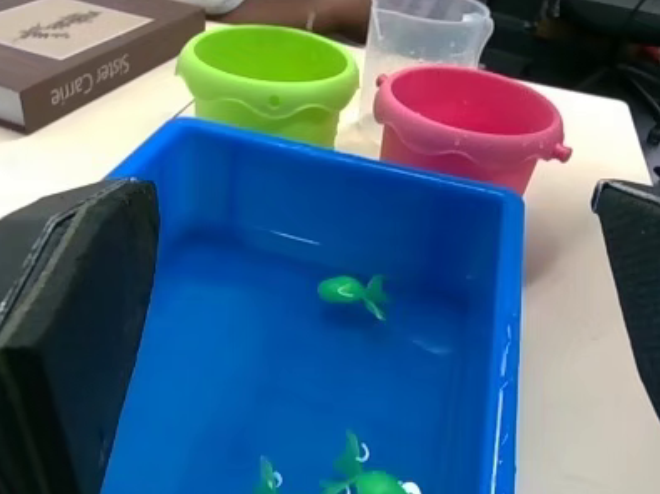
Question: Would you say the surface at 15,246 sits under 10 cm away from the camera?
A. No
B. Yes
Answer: B. Yes

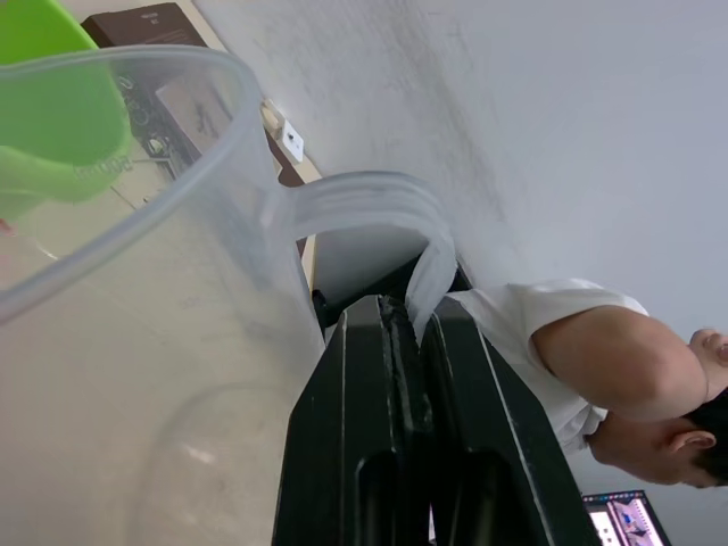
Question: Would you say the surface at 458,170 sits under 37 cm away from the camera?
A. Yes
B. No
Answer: B. No

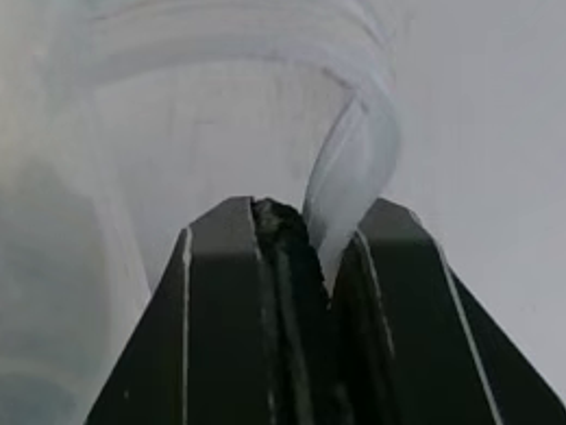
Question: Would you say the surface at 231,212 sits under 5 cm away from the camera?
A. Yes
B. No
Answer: B. No

